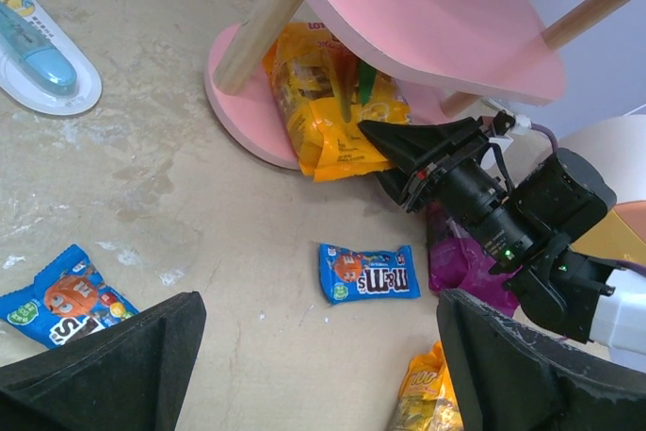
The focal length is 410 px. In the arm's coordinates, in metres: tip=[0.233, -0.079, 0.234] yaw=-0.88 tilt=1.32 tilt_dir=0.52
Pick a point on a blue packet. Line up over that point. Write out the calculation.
Blue packet: pixel (66, 306)
Where the gripper would land: (170, 362)
Error right in the image ≈ -0.078 m
Error up in the image ≈ 0.028 m
Image right, in the arm's axes = (cos(yaw), sin(yaw)) = (cos(-0.88), sin(-0.88)) = (0.637, -0.771)
Image up, in the arm's axes = (-sin(yaw), cos(yaw)) = (0.771, 0.637)
Move = error right × image right + error up × image up = -0.078 × (0.637, -0.771) + 0.028 × (0.771, 0.637) = (-0.028, 0.078) m
New position = tip + move = (0.233, -0.079) + (-0.028, 0.078) = (0.205, -0.001) m
Length of the move = √((-0.028)² + 0.078²) = 0.083 m
Lined up before moving (within 0.02 m)? 0.083 ≥ 0.02, so no
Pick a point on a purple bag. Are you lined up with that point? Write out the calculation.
Purple bag: pixel (460, 264)
Where the gripper would land: (170, 362)
Error right in the image ≈ 0.296 m
Error up in the image ≈ 0.128 m
Image right, in the arm's axes = (cos(yaw), sin(yaw)) = (cos(-0.88), sin(-0.88)) = (0.637, -0.771)
Image up, in the arm's axes = (-sin(yaw), cos(yaw)) = (0.771, 0.637)
Move = error right × image right + error up × image up = 0.296 × (0.637, -0.771) + 0.128 × (0.771, 0.637) = (0.287, -0.147) m
New position = tip + move = (0.233, -0.079) + (0.287, -0.147) = (0.520, -0.226) m
Length of the move = √(0.287² + (-0.147)²) = 0.322 m
Lined up (within 0.02 m)? 0.322 ≥ 0.02, so no
